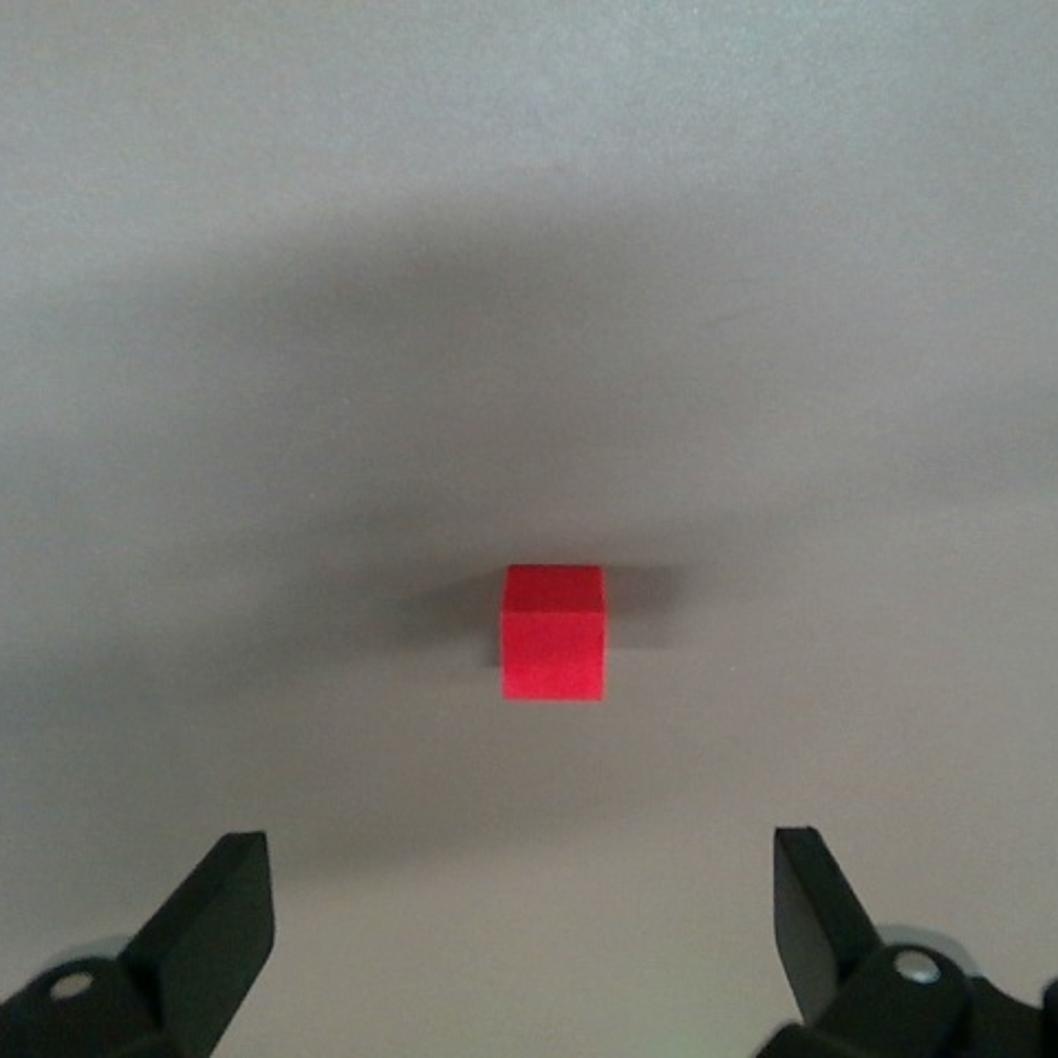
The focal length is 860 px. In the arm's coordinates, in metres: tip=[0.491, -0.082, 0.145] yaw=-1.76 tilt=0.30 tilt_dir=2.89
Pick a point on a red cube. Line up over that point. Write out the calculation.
Red cube: pixel (554, 605)
Going straight down, the gripper lands at: (552, 524)
Gap right in the picture ≈ 0.001 m
Gap up in the picture ≈ -0.017 m
Picture right, in the arm's axes = (cos(yaw), sin(yaw)) = (cos(-1.76), sin(-1.76)) = (-0.188, -0.982)
Picture up, in the arm's axes = (-sin(yaw), cos(yaw)) = (0.982, -0.188)
Move = gap right × picture right + gap up × picture up = 0.001 × (-0.188, -0.982) + (-0.017) × (0.982, -0.188) = (-0.017, 0.002) m
Target = tip + move = (0.491, -0.082) + (-0.017, 0.002) = (0.474, -0.080) m
Distance to move = √((-0.017)² + 0.002²) = 0.017 m
Already lined up (within 0.02 m)? 0.017 < 0.02, so yes
